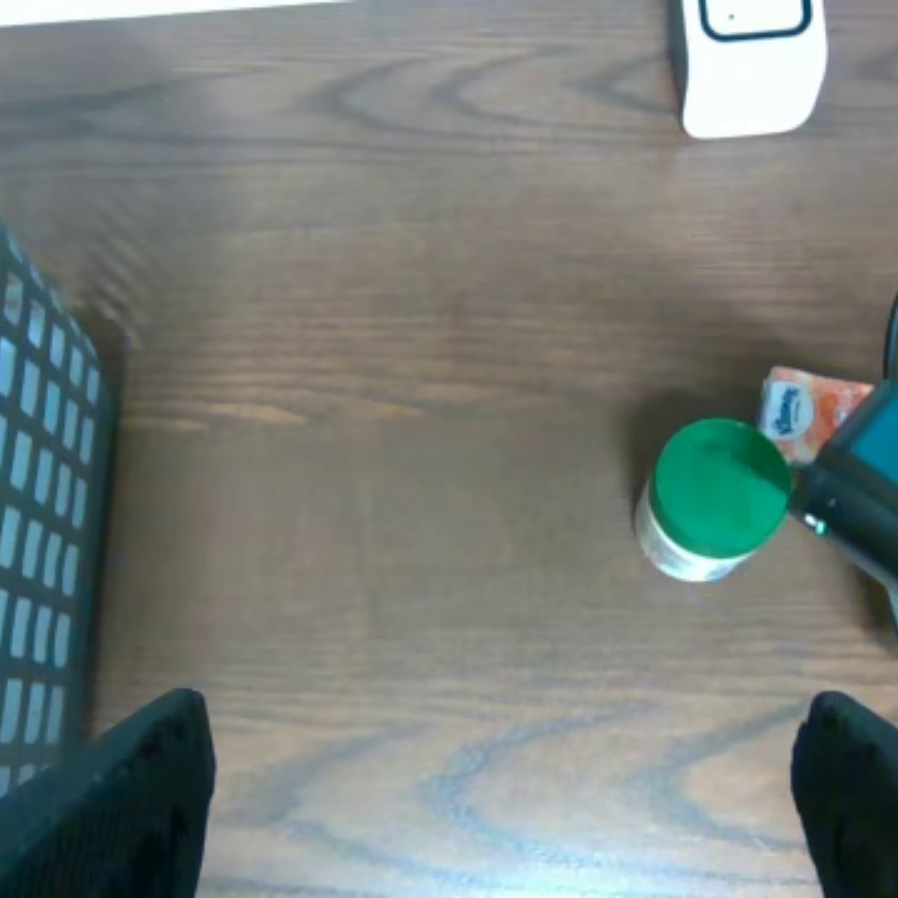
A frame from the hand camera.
the green-lidded jar width across (millimetres): 61
the green-lidded jar longest visible dimension (millimetres): 87
viewer distance to the green-lidded jar (millimetres): 383
